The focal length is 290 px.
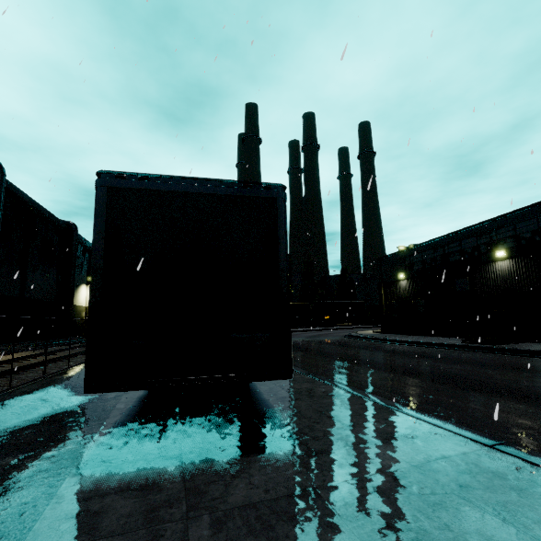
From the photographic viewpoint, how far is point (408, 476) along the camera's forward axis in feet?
10.1

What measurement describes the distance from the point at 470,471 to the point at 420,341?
18.1 m

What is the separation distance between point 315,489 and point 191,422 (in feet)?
9.12

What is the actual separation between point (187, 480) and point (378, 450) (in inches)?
93.6

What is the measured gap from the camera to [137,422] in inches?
200

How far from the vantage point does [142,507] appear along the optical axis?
8.89 feet

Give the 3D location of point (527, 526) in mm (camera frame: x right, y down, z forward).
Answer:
(2076, 2068, 2290)

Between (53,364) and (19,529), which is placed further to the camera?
(53,364)

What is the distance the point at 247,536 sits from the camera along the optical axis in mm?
2287

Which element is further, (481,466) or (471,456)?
(471,456)

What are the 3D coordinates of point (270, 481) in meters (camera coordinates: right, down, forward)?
(0.01, 2.26, 3.07)

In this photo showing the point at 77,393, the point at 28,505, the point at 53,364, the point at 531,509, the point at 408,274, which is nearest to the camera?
the point at 531,509

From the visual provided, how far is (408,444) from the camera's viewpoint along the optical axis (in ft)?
12.7

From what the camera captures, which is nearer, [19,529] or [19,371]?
[19,529]

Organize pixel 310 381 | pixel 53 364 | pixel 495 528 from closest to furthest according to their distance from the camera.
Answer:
1. pixel 495 528
2. pixel 310 381
3. pixel 53 364

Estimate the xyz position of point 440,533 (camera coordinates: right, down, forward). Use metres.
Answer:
(1.35, 2.08, 2.25)

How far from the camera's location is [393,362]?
1252 centimetres

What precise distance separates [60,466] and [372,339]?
2335 cm

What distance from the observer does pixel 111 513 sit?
8.63ft

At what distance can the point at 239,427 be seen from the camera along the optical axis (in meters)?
4.70

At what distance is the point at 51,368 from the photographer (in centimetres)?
1211

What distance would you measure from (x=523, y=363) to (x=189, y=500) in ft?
45.2

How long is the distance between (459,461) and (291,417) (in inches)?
101
